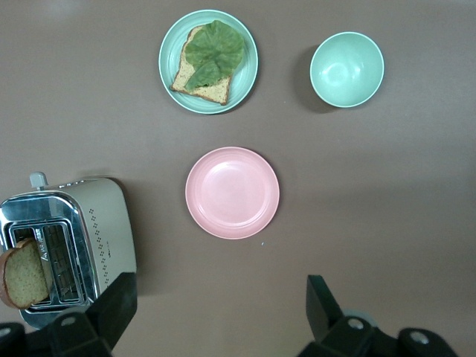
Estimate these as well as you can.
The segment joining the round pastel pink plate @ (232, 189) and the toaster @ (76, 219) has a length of 0.300 m.
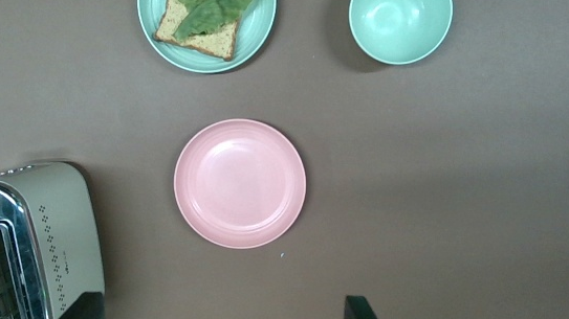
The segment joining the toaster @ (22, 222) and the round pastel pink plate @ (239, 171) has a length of 0.300 m.
